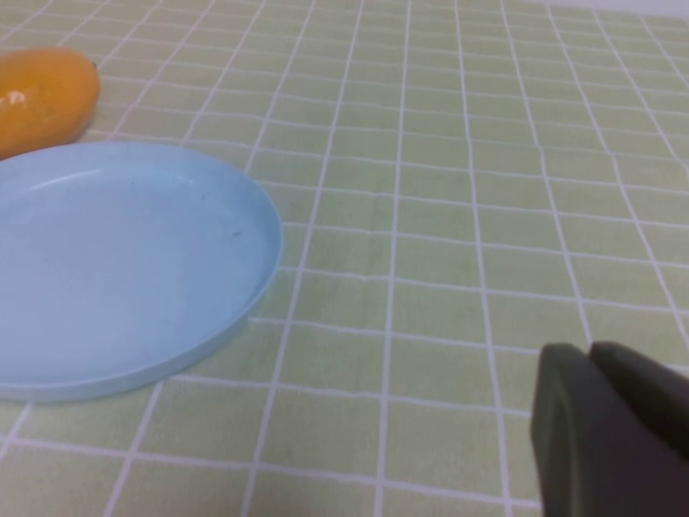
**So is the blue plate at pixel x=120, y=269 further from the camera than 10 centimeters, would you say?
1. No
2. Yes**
2

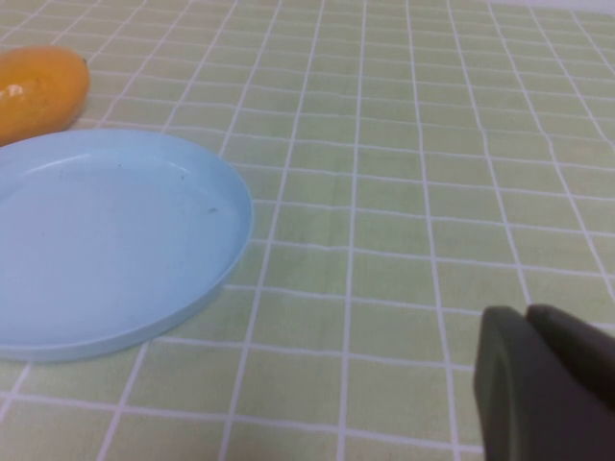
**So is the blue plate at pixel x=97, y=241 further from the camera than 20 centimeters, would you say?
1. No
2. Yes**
2

